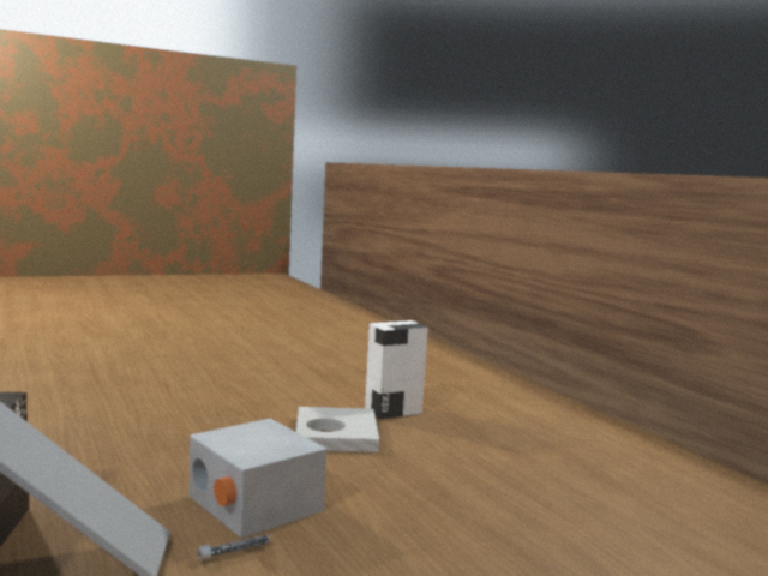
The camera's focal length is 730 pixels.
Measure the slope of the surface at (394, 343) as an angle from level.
90°
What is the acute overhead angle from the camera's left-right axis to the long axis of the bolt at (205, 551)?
31°
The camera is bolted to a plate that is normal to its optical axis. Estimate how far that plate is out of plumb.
9°
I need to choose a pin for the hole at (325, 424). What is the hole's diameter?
4cm
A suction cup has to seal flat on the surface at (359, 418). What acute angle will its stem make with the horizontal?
90°
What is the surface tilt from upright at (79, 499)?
49°
